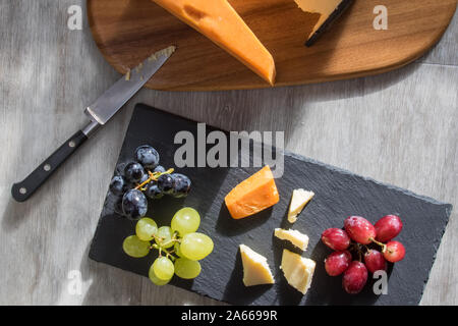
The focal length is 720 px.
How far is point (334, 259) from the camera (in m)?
0.661
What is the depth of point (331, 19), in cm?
66.9
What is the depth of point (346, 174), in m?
0.686
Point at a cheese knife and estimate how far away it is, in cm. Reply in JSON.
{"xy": [95, 123], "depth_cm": 68.4}
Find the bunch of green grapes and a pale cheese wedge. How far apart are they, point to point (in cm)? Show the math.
Bunch of green grapes: at (171, 246), depth ≈ 66.4 cm
Pale cheese wedge: at (297, 270), depth ≈ 66.9 cm
Gap across the image ≈ 11.9 cm
Depth gap = 66.9 − 66.4 = 0.5 cm
Straight-line distance = √(gap across the image² + depth gap²) = √(11.9² + 0.5²) = 11.9 cm
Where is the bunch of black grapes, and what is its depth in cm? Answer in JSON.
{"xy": [145, 183], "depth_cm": 65.4}
